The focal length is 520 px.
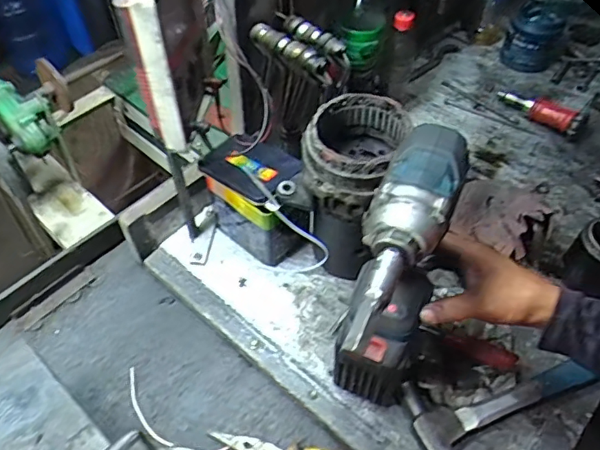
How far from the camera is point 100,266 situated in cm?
80.1

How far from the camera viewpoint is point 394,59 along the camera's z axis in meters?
0.867

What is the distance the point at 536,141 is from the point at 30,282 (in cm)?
85.2

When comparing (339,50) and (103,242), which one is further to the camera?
(103,242)

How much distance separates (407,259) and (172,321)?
1.510ft

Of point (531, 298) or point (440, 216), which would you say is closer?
point (440, 216)

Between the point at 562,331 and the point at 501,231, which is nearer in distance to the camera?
the point at 562,331

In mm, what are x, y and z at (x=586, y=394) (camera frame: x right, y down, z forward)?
(344, 203, 635)

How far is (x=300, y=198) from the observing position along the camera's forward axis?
0.651 metres

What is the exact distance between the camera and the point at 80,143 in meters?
1.717

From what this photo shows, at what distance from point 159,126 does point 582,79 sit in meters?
0.891

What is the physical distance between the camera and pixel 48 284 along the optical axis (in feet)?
2.462

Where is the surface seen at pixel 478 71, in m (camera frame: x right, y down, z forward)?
(0.364, -0.315, 1.076)

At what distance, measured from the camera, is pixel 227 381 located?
2.263 feet

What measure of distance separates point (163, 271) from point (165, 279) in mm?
13

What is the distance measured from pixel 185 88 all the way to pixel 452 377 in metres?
0.462

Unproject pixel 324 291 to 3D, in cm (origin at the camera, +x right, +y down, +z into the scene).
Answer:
(3.5, 9.4, 73.7)

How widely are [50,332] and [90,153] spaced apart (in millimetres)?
1138

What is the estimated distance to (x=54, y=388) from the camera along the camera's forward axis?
0.519m

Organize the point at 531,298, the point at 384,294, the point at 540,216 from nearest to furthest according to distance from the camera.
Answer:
the point at 384,294 → the point at 531,298 → the point at 540,216

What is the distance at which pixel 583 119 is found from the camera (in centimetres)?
91.5

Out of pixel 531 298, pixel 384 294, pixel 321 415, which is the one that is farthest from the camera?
pixel 321 415

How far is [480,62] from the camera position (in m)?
1.096
